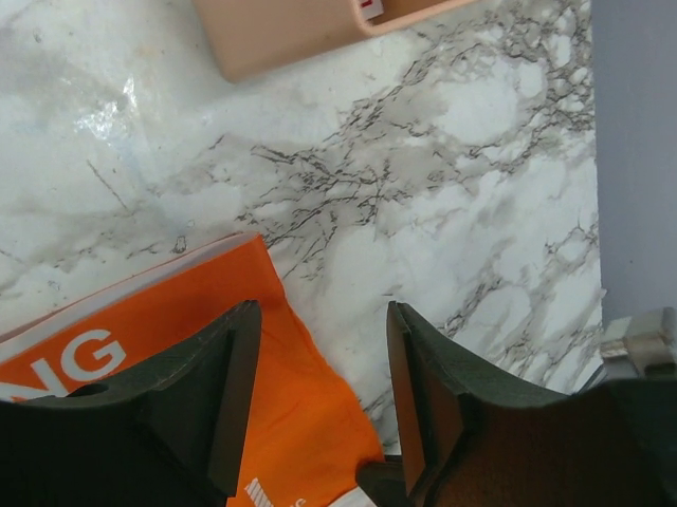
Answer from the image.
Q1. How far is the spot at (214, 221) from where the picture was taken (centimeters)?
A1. 17.5 cm

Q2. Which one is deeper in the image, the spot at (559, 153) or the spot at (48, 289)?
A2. The spot at (559, 153)

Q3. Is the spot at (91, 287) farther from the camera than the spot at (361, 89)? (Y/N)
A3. N

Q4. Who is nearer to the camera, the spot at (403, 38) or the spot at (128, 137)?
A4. The spot at (128, 137)

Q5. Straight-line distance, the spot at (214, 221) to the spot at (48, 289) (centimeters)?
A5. 6.4 cm

